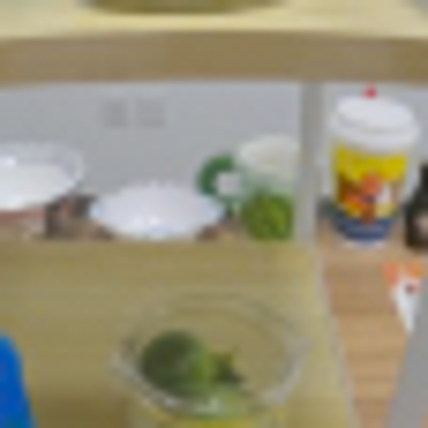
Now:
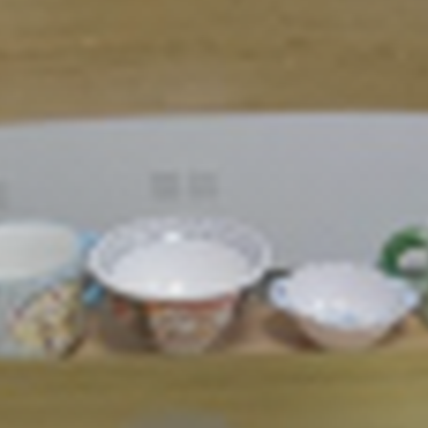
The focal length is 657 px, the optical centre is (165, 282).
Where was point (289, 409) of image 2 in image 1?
out of view
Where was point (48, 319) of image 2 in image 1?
out of view
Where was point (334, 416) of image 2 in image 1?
out of view
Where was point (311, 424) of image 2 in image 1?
out of view
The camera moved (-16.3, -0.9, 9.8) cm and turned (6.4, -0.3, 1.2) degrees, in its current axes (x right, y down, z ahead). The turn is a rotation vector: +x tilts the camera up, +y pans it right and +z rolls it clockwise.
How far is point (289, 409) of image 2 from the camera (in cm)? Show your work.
Match in image 1: out of view, so can't triangulate
Depth ≈ 25.6 cm
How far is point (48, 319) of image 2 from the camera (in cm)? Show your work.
Match in image 1: out of view, so can't triangulate
Depth ≈ 52.4 cm
